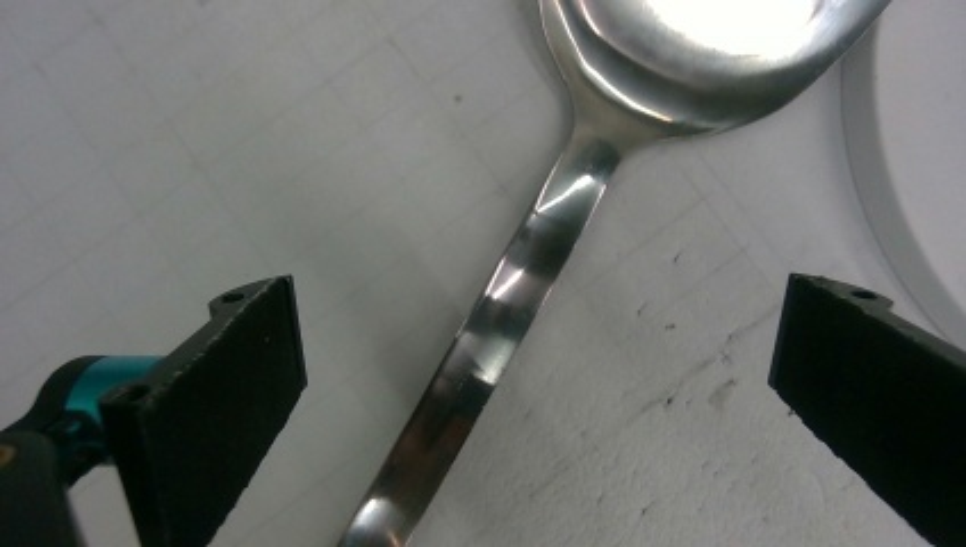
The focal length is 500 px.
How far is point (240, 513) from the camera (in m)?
0.146
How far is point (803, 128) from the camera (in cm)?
15.0
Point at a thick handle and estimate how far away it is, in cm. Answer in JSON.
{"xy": [434, 436], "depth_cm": 13.7}
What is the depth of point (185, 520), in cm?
6.0
